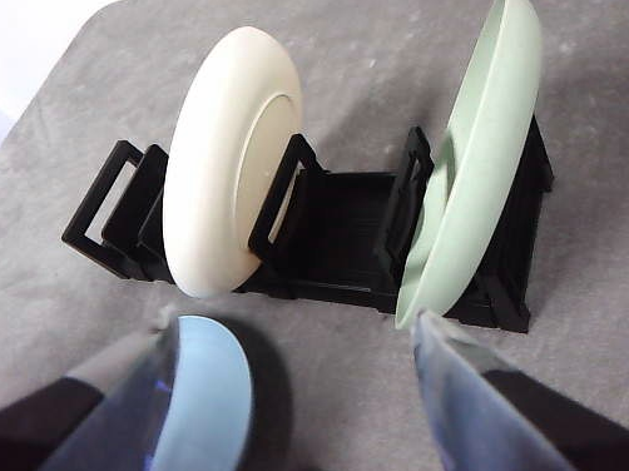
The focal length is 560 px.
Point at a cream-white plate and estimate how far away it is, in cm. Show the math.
Position in the image: (232, 174)
Endpoints: (189, 293), (265, 34)
Size in the image = √((265 − 189)² + (293 − 34)²) = 270 px
Physical size ≈ 18.2 cm
Distance from the camera = focal length × physical size ÷ size in the image = 560 × 18.2 ÷ 270 = 37.7 cm
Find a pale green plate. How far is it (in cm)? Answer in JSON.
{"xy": [476, 157], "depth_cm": 23.8}
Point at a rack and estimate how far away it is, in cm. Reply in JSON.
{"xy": [338, 237], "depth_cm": 46.2}
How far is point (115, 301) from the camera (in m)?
0.564
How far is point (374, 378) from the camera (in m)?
0.385
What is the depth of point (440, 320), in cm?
12.5
